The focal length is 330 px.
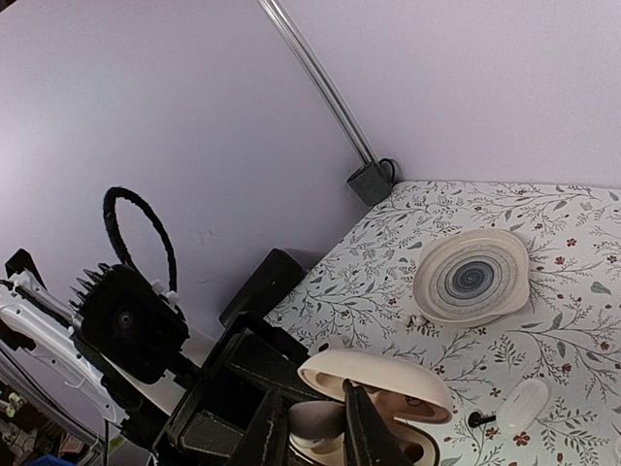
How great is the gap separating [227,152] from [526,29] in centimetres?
62.4

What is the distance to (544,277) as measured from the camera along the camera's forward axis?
37.7cm

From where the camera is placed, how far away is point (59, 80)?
49.1 cm

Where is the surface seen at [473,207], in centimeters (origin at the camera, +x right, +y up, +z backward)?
(31.3, 4.6, -59.2)

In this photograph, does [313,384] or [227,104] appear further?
[227,104]

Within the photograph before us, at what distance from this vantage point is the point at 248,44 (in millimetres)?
688

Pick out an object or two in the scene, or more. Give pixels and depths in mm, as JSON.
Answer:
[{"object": "blue spiral", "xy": [473, 279], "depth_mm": 447}]

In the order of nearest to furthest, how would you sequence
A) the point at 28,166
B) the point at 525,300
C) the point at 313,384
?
the point at 313,384 → the point at 525,300 → the point at 28,166

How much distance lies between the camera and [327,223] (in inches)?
33.73

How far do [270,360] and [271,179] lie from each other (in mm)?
650

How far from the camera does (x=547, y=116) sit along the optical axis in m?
0.424

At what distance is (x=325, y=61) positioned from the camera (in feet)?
2.429

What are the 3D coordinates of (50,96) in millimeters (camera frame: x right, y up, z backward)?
(-529, 273, -488)

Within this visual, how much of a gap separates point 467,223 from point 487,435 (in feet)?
1.272

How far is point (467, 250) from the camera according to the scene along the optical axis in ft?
1.627

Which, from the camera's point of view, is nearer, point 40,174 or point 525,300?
point 525,300

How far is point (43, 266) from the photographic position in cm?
52.3

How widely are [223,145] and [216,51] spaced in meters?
0.221
